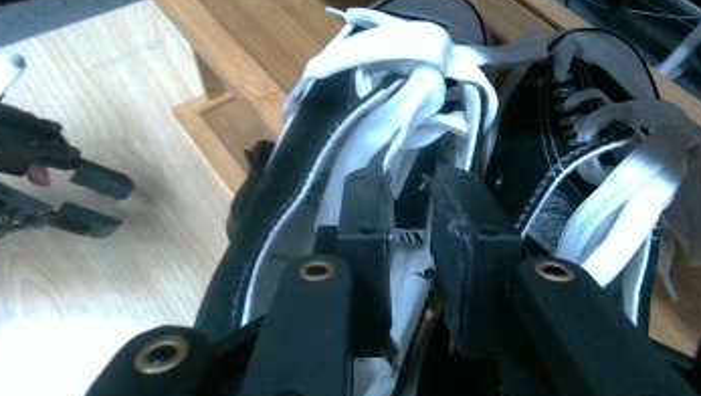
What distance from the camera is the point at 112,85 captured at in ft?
1.546

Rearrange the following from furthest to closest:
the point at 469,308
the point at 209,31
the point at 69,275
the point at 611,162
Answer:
the point at 69,275 → the point at 209,31 → the point at 611,162 → the point at 469,308

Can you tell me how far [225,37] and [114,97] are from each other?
0.892ft

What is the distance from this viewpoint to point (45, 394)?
0.324 m

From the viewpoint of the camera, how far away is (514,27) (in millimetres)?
287

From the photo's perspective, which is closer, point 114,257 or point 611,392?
point 611,392

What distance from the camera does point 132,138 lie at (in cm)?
44.1

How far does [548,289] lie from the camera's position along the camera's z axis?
0.067 m

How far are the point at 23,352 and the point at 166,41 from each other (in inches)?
13.66

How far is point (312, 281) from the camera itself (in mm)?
71

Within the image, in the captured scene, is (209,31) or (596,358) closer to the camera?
(596,358)

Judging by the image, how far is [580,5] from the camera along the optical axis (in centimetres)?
151.7

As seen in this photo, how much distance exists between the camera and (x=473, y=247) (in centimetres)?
7.7

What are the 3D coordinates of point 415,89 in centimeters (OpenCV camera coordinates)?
(2.1, -3.5, 13.9)

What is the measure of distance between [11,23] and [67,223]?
118.2cm

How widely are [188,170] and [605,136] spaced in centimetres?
37.6

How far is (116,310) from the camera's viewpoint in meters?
0.357

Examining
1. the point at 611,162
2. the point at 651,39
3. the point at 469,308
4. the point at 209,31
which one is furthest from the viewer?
the point at 651,39

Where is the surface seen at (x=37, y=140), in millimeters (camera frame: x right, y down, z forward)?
(-216, -40, 308)

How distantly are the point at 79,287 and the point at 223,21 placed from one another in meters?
0.250

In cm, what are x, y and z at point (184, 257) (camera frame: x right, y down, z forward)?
(-14.2, 5.1, 38.4)

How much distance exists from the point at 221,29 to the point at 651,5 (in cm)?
184.3

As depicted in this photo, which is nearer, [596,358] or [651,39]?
[596,358]
